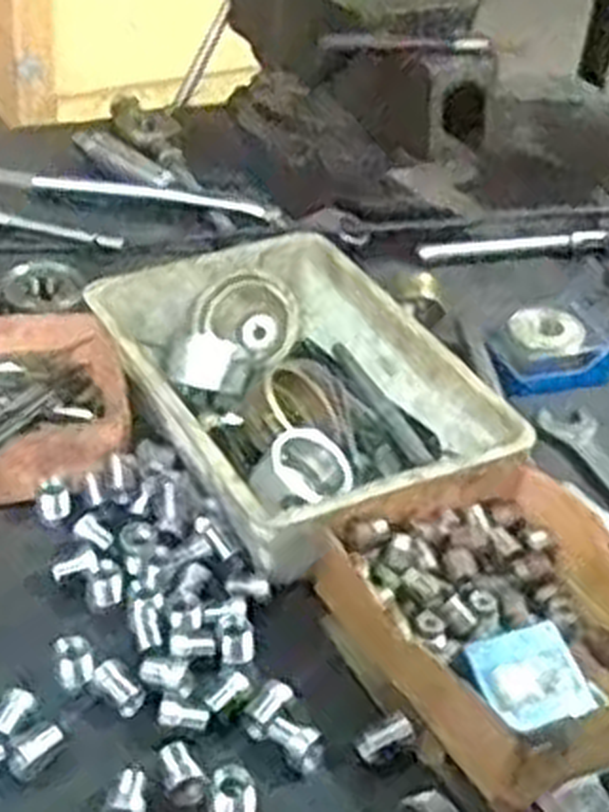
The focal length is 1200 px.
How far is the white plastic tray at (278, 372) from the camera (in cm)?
71.8
